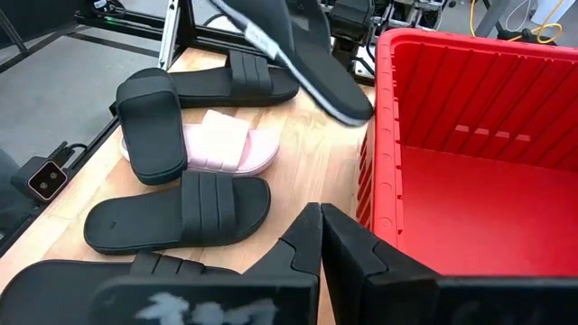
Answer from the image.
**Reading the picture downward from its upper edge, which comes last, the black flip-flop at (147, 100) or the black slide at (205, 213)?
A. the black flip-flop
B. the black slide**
B.

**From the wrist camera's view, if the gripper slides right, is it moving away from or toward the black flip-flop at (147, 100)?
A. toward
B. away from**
B.

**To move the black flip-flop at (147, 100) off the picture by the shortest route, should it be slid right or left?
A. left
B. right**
A.

